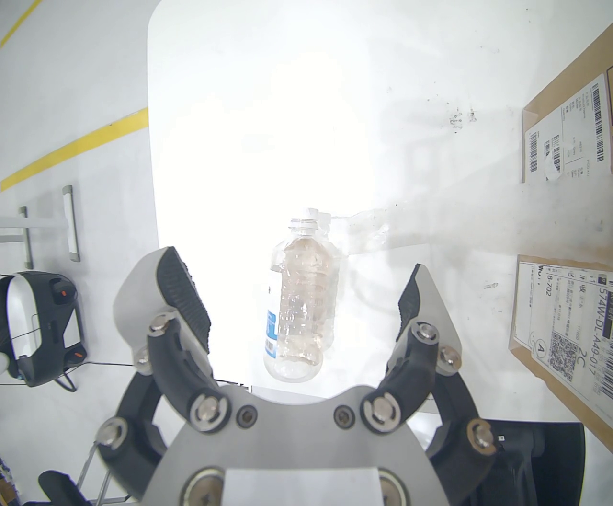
Guess how far the spot at pixel (x=489, y=95) is from the lens. Answer in meters.
0.206 metres

What is the depth value of the table near (x=288, y=96)? Answer in meters.
0.267 metres

Depth estimate for the spot at pixel (x=500, y=114), please. Answer in meters.
0.204 metres

Estimate the true distance between the spot at pixel (x=391, y=186) and the table near (x=288, y=96). Answer in meters.
0.163 metres

Which would the camera see as farther away: the spot at pixel (x=165, y=184) or the spot at pixel (x=250, y=74)?
the spot at pixel (x=165, y=184)

The spot at pixel (x=402, y=73) or the spot at pixel (x=238, y=37): which one is farther away from the camera?
the spot at pixel (x=238, y=37)

Could you check if the spot at pixel (x=391, y=186) is closer to the camera than 0.1 metres?
nope

